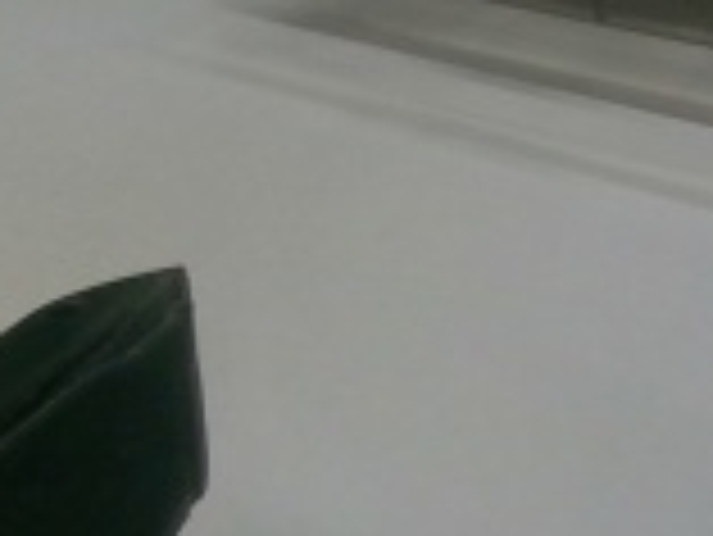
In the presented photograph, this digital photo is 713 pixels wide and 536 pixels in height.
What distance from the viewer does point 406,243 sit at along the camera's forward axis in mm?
257

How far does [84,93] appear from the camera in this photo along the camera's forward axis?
1.124ft

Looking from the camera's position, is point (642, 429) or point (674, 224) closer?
point (642, 429)

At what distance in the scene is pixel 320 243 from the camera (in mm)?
263

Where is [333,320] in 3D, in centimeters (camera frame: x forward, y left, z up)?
(23.9, 0.4, -1.2)

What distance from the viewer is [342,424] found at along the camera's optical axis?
8.38 inches

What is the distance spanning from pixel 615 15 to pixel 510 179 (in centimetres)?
5.3

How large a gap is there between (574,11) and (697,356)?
0.354 feet

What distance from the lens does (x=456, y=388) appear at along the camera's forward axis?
215mm

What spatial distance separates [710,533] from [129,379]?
0.435 feet

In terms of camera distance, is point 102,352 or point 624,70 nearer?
point 102,352

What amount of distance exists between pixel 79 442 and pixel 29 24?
343mm

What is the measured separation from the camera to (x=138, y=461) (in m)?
0.082

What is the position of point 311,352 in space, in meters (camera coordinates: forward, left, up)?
(0.232, 0.009, -0.019)

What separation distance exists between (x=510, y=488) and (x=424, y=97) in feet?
0.509

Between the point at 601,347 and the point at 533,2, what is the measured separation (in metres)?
0.108

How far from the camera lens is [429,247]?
254 mm

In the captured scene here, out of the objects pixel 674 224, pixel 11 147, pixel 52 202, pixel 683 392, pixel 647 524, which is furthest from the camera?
pixel 11 147

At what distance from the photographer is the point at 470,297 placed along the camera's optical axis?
0.237m

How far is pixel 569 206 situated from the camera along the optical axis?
258 mm

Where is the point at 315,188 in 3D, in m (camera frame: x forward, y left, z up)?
(0.282, 0.010, 0.022)

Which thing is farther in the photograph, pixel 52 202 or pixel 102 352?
pixel 52 202

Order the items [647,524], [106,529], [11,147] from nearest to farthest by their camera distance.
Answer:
[106,529] → [647,524] → [11,147]
